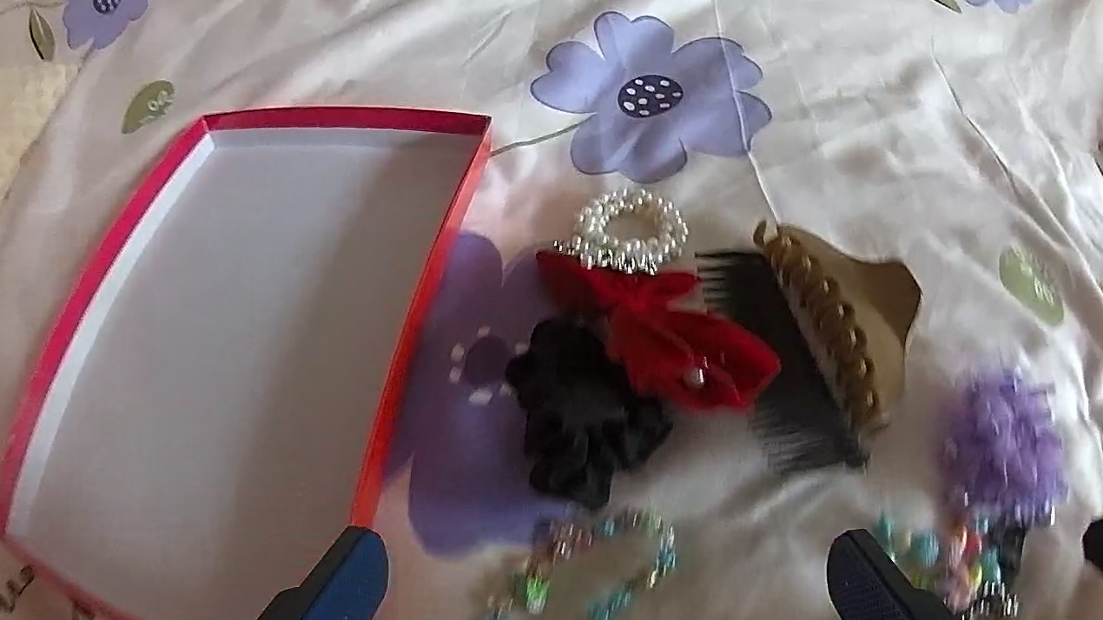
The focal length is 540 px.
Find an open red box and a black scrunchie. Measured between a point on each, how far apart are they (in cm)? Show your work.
Open red box: at (226, 331), depth ≈ 21.2 cm
Black scrunchie: at (582, 418), depth ≈ 19.3 cm
Difference across the image ≈ 18.1 cm
Depth difference = 21.2 - 19.3 = 1.9 cm
Straight-line distance = √(difference across the image² + depth difference²) = √(18.1² + 1.9²) = 18.2 cm
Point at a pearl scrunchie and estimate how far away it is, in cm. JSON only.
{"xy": [630, 231], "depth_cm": 27.6}
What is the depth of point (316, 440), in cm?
19.6
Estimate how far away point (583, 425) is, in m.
0.192
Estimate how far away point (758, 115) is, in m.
0.322
